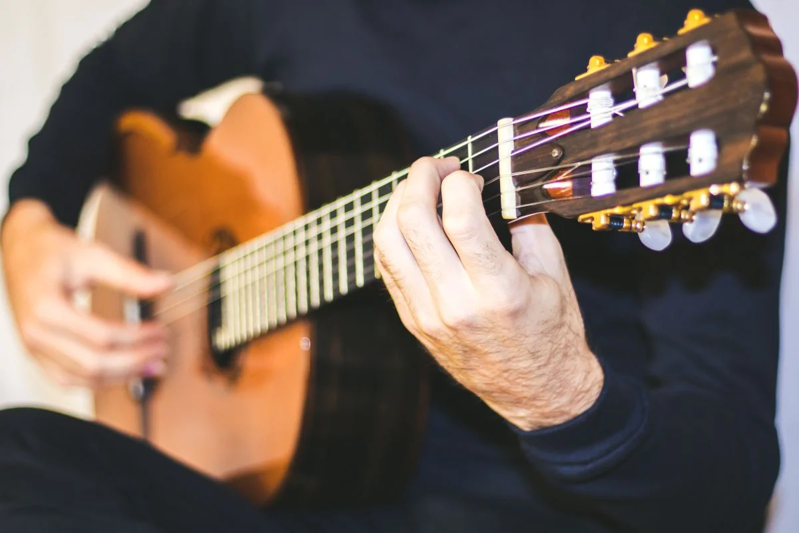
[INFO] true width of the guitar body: 14.1in
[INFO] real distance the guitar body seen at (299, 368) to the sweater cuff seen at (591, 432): 12.2in
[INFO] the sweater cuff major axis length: 3.5in
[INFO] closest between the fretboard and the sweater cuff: the sweater cuff
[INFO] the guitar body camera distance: 40.7in
